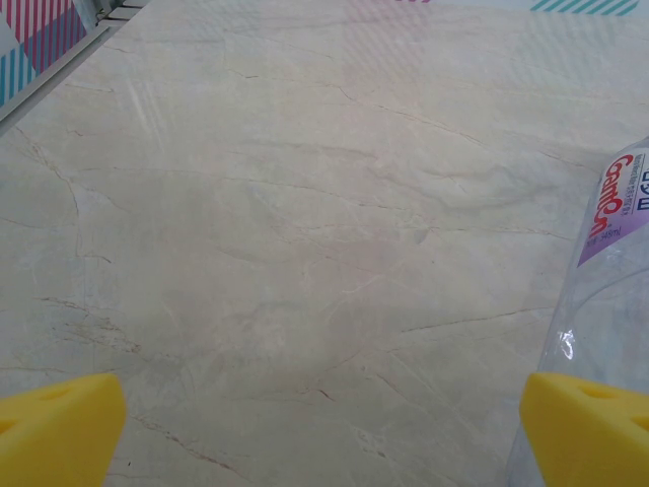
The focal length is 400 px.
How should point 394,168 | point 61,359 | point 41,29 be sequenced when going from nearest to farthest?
point 61,359, point 394,168, point 41,29

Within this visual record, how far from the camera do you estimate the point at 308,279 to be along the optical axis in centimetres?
17.7

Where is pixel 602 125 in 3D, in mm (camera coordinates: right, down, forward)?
(179, -75, 248)

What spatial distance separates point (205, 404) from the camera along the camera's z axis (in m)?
0.14

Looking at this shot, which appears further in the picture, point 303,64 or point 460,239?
point 303,64

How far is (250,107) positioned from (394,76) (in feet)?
0.35

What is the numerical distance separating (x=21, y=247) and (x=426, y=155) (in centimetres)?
21.4

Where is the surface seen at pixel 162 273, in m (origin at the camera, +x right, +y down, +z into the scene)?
(-0.070, 0.013, 0.178)

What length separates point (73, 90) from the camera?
274 mm

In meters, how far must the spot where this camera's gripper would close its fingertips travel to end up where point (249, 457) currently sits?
0.06

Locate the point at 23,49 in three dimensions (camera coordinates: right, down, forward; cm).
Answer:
(-26.2, -17.4, 35.1)

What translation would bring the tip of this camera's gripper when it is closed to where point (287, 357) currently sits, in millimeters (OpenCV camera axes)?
(-13, 8, 61)

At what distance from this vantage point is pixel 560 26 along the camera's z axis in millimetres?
335

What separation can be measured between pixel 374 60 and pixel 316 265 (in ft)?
0.64

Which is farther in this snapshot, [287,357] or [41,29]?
[41,29]

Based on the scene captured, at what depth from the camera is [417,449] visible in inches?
5.26

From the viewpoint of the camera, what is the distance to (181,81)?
28.0 centimetres

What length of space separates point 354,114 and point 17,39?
0.31 metres

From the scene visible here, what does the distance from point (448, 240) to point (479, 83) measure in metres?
0.15

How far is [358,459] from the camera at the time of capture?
0.13m

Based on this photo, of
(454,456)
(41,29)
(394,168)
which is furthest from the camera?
(41,29)

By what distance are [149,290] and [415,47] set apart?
0.27 meters

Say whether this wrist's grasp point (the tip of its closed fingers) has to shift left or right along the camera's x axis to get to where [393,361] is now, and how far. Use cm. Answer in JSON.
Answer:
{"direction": "right", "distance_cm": 2.8}

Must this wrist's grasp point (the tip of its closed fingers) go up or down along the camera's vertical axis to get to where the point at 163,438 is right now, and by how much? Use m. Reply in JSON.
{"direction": "down", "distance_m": 0.031}

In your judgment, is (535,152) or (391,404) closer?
(391,404)

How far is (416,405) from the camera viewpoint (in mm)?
143

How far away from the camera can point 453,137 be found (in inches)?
9.44
